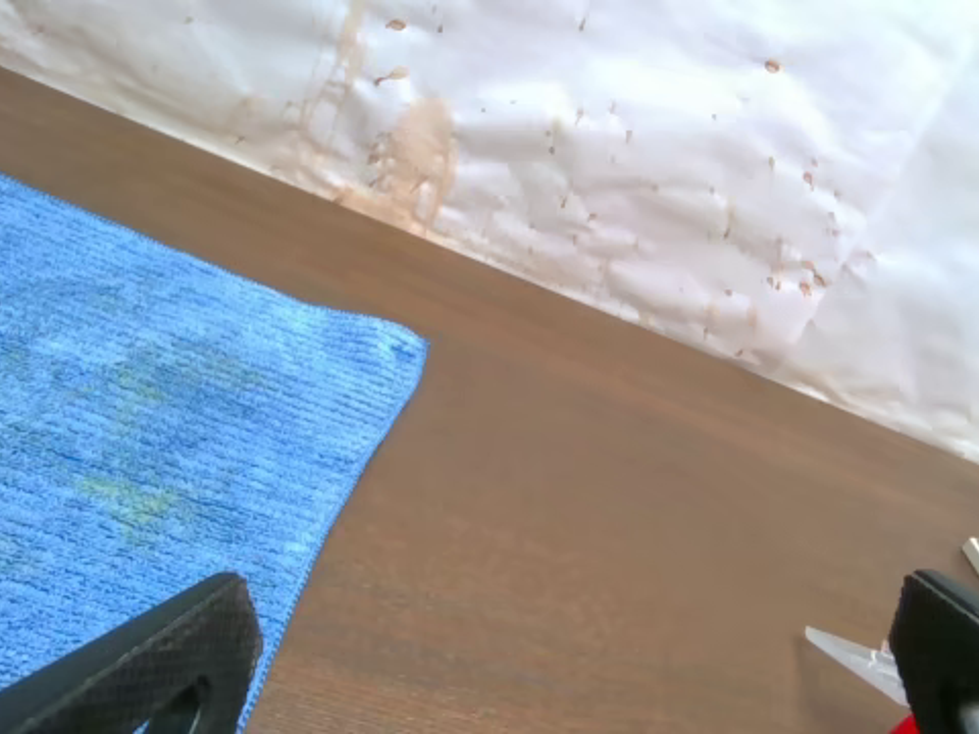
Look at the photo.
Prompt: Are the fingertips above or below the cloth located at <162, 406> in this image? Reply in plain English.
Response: In the image, the fingertips are below the cloth located at <162, 406>.

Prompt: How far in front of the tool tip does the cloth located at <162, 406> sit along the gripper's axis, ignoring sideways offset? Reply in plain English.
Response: The along-axis distance from the fingertips to the cloth located at <162, 406> works out to 18.8cm.

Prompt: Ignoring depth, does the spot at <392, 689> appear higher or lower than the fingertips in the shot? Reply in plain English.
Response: The spot at <392, 689> is lower in the shot.

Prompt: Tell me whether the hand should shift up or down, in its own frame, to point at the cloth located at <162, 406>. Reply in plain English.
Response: To aim directly at the cloth located at <162, 406>, the end effector must shift, in its own frame, down.

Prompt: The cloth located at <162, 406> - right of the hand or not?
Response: no

